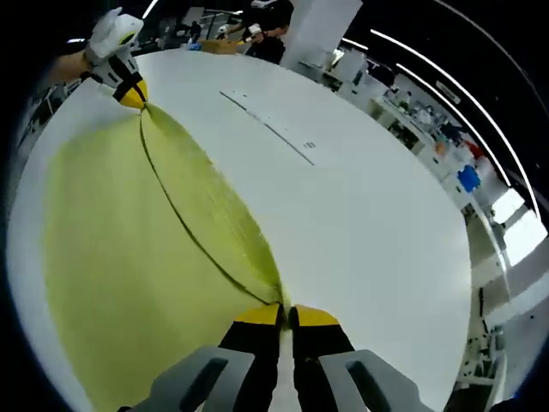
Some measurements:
**the depth at the spot at (294, 297)? (Unit: m) No need to be exact. Leave out the unit.**
0.13

**What depth does the camera see the spot at (340, 348) at? (Unit: m) No need to be exact. Leave out the unit.**
0.06

**Are the camera and the spot at (400, 174) separated by more than 0.14 meters?**
Yes.

**Estimate how far the spot at (400, 174) lies from the spot at (294, 297) in the physical scene. (Unit: m) No need to be exact. Leave out the unit.**
0.37

**Is the spot at (207, 124) farther from the camera than the spot at (230, 207)?**
Yes.

**Tell me the distance from the viewpoint to the spot at (408, 268). (Unit: m) No need to be exact. Leave out the unit.**
0.18

**Depth to the spot at (189, 321), please. (Unit: m) No need to be exact. Leave out the unit.**
0.10

**Distance, the spot at (207, 124) to the spot at (230, 207)? (Unit: m) No need to be exact. Leave out the unit.**
0.16

